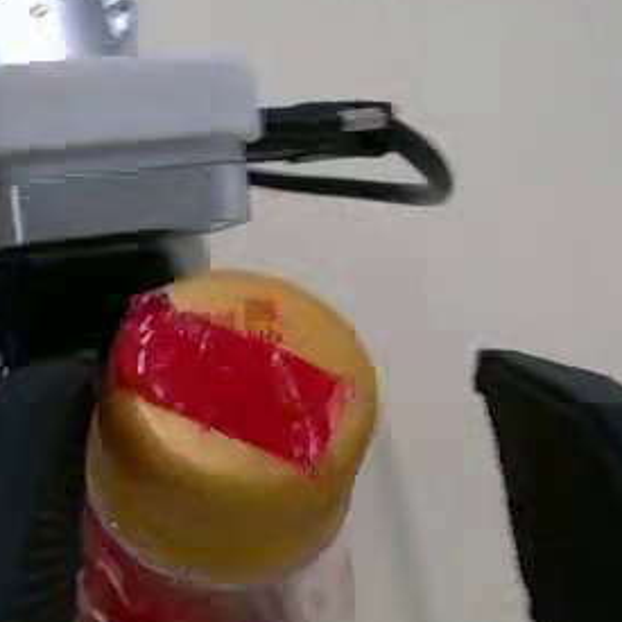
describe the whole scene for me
A close-up of a container with a yellow-orange lid that has a strip of shiny red tape across it, against a pale surface. Behind it is a grey-white box-like object with a looped black cable sticking out. Dark gripper fingers show at the left and right edges.
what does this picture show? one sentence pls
A wrist-camera view of a yellow-lidded container with red tape on top, sitting between dark gripper fingers near a grey-white box and a black cable.
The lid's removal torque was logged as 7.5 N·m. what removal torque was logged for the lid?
7.5 N·m
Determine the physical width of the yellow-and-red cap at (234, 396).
About 0.029 metres.
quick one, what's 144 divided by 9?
16
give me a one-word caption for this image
Lid
